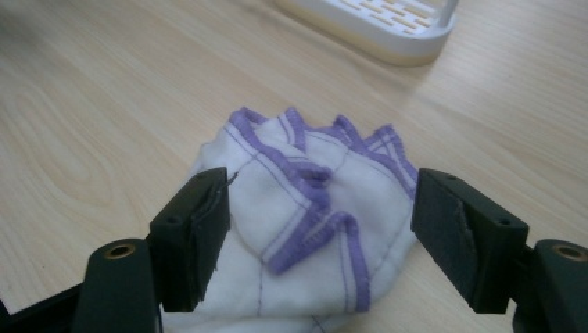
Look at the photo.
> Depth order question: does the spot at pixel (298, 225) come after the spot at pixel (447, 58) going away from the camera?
No
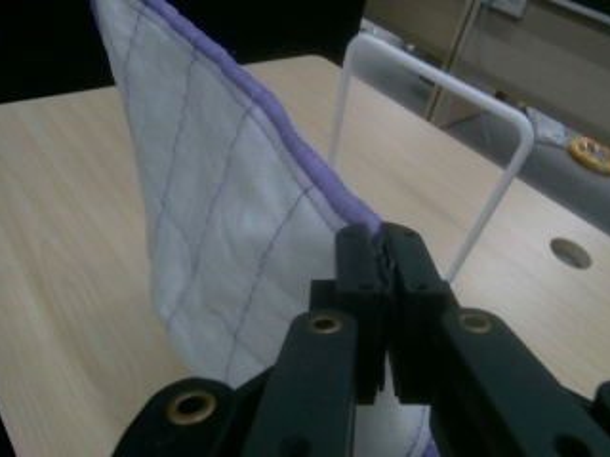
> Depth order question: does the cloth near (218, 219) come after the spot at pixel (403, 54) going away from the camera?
No
